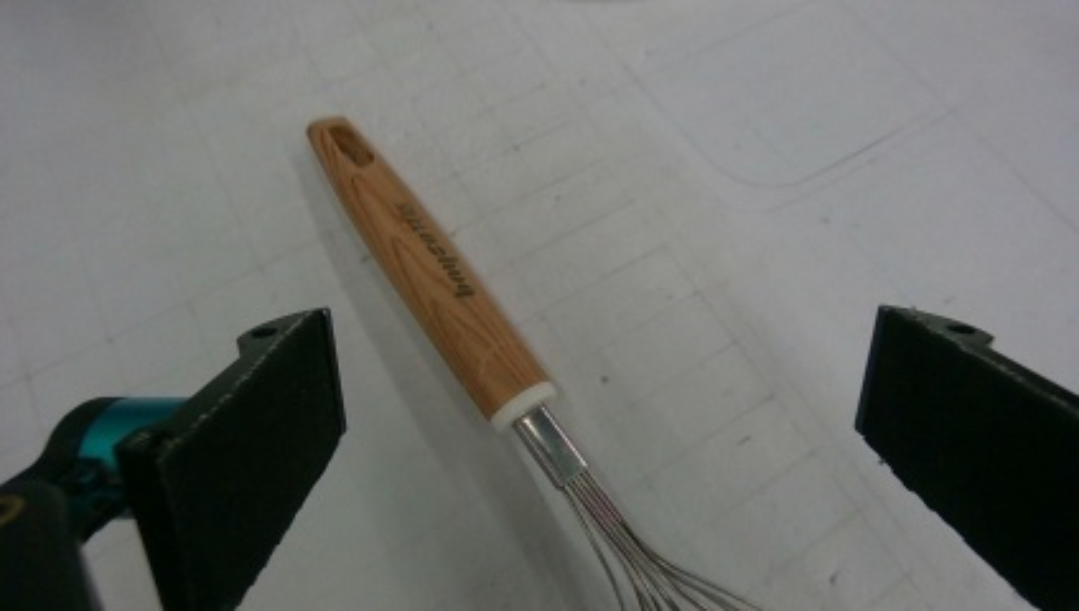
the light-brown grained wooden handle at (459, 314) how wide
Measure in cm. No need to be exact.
2 centimeters
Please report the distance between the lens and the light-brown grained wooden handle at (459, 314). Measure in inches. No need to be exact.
6 inches
